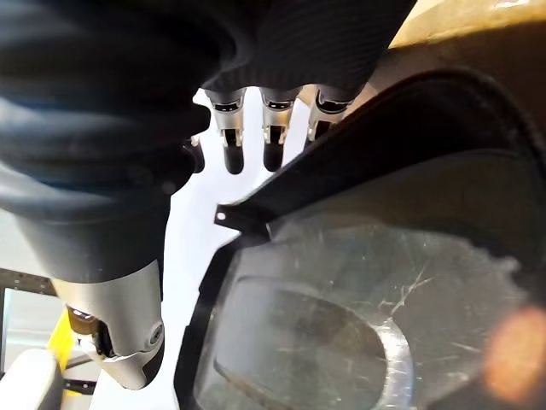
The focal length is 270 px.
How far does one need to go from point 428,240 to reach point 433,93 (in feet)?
0.17

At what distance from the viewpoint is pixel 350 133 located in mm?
108

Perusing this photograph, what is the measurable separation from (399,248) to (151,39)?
0.360ft

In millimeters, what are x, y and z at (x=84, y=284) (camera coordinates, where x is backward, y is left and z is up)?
(-67, 44, -16)

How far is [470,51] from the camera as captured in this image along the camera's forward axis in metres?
0.08

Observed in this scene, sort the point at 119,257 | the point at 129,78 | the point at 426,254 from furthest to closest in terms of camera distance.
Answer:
the point at 426,254 → the point at 119,257 → the point at 129,78

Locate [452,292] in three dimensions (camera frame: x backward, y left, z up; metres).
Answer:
(-0.093, -0.066, -0.026)

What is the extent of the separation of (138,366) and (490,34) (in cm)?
14.8

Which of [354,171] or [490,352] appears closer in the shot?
[490,352]

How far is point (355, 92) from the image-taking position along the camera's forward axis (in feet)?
0.31

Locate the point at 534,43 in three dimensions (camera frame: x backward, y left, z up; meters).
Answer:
(-0.068, -0.071, 0.045)

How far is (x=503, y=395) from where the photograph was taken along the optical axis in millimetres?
72

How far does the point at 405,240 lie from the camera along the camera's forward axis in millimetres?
110

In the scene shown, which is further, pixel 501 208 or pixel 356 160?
pixel 356 160

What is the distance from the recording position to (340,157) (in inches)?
4.69

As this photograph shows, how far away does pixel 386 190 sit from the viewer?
0.386ft

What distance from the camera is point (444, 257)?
97 mm

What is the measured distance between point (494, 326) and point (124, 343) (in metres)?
0.11

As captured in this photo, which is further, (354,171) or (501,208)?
(354,171)

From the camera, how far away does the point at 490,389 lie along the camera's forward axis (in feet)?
0.25

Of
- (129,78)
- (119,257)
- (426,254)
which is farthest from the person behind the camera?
(426,254)

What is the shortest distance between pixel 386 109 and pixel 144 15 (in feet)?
0.27

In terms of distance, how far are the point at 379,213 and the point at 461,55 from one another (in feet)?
0.20
